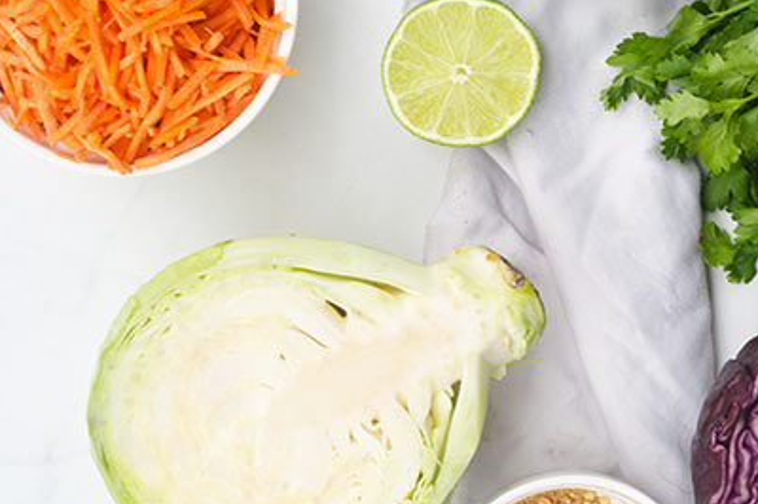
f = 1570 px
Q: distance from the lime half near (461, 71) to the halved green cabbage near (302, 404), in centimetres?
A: Close to 12.5 cm.
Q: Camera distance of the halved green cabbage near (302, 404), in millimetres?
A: 487 mm from the camera.
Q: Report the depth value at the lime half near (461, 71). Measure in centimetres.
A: 52.8 cm, roughly.
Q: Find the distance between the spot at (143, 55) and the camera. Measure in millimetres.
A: Roughly 492 mm from the viewpoint.
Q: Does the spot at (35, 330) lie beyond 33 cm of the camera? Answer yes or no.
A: yes
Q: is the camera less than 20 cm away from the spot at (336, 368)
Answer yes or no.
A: no
